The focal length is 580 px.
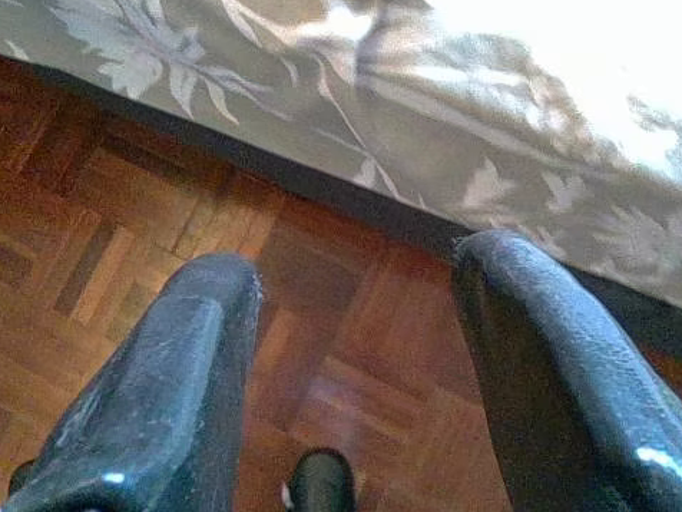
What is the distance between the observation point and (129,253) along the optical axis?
72.4 cm

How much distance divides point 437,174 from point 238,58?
0.468ft

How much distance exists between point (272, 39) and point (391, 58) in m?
0.064

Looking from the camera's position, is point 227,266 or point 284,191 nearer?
point 227,266

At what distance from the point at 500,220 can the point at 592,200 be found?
2.70 inches

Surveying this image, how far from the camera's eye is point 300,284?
705 mm

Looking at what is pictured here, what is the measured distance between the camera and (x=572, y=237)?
0.370 meters

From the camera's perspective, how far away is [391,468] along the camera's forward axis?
0.683m

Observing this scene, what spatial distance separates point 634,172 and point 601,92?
0.048 m

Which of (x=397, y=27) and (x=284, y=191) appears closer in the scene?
(x=397, y=27)

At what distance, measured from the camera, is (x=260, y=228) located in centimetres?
71.2

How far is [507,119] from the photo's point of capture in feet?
0.977

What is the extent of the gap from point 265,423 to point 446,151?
46.9 cm

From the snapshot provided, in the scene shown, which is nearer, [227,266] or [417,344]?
[227,266]

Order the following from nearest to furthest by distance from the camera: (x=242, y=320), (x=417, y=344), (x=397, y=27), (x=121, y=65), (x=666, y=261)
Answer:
(x=242, y=320) → (x=397, y=27) → (x=666, y=261) → (x=121, y=65) → (x=417, y=344)

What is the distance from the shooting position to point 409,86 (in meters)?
0.305

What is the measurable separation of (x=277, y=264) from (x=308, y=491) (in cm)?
26.3

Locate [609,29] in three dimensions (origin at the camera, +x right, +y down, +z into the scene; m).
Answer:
(0.129, -0.108, 0.266)

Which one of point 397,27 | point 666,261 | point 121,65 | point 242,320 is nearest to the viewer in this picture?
point 242,320

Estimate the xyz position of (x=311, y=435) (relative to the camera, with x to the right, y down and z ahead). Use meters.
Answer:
(-0.036, 0.214, 0.693)

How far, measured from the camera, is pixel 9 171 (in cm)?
74.9

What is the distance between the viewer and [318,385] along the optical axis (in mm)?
695

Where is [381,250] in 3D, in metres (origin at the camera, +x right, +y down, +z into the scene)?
(0.049, -0.007, 0.698)
